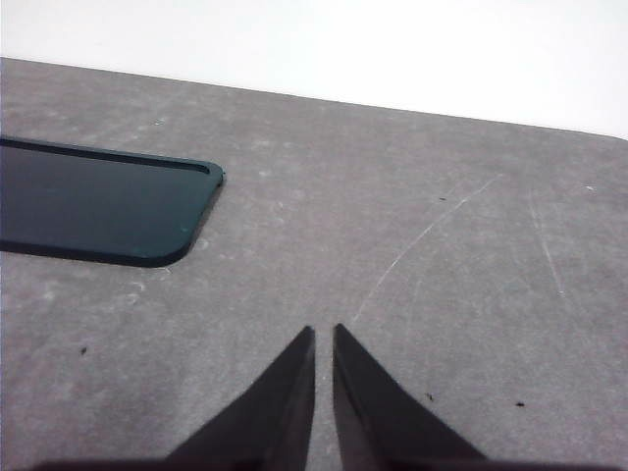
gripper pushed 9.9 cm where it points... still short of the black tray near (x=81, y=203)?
Yep.
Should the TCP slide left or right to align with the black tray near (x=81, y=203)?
left
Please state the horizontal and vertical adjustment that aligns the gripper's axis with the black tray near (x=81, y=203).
19.5 cm left, 3.5 cm down.
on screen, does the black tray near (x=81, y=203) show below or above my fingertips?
Above.
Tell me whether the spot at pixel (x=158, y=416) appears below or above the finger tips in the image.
Below.
